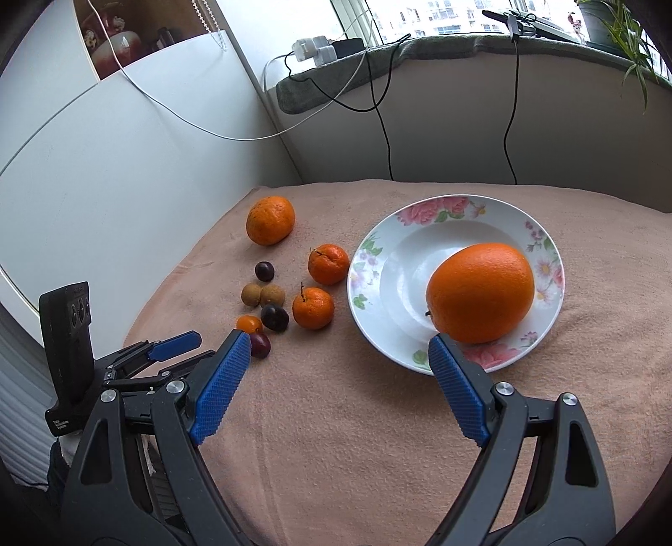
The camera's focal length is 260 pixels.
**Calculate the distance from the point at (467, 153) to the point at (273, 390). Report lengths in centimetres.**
The distance is about 45.4 cm.

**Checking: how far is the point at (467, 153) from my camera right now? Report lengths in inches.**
About 15.1 in.

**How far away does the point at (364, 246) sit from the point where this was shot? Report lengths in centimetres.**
It's roughly 23.5 cm from the lens.

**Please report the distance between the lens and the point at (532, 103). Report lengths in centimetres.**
Its depth is about 25.5 cm.

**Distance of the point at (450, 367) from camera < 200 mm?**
Yes

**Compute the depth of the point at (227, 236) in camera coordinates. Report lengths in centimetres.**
Depth: 42.9 cm.

